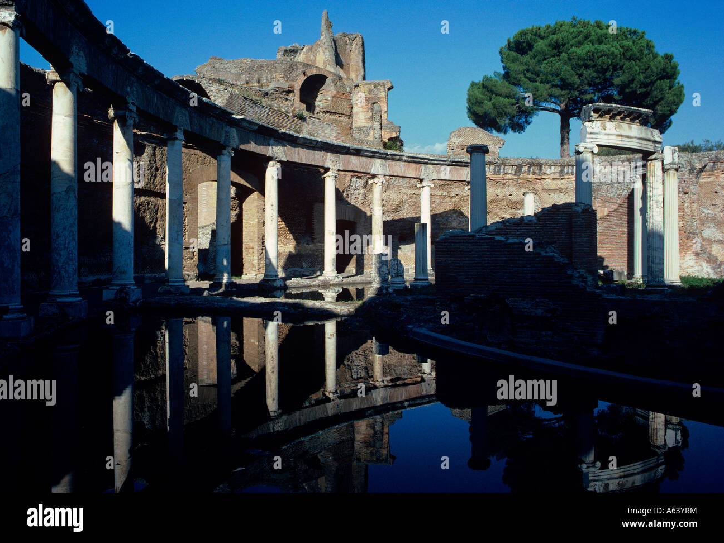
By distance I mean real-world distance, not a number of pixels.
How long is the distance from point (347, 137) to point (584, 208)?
12216mm

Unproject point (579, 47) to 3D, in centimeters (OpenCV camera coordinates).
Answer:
(1265, -1308, 2994)

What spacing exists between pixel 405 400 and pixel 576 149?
10545 mm

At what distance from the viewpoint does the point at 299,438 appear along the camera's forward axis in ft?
13.0

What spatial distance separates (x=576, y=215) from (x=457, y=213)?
13591 mm

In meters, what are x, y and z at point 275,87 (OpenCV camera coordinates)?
(-3.78, -8.06, 22.48)

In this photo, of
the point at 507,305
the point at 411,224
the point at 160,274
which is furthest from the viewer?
the point at 411,224

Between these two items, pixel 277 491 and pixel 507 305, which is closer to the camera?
pixel 277 491

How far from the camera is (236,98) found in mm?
14281

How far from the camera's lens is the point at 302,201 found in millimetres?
21203

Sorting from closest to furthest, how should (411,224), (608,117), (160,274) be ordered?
1. (608,117)
2. (160,274)
3. (411,224)

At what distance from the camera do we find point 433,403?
200 inches

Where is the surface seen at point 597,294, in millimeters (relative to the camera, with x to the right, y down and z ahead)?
(3242, 312, 7071)

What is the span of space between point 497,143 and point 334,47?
13937mm

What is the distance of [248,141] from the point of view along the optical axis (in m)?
14.8

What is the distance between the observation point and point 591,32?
2969cm

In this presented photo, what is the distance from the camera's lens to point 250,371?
6125 millimetres

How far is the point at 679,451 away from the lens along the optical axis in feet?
12.5

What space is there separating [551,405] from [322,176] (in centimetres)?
1765

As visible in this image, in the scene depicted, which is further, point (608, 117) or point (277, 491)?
point (608, 117)

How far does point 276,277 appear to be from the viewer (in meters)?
15.2

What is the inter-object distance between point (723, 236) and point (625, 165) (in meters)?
5.21

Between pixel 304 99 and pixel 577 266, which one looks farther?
pixel 304 99
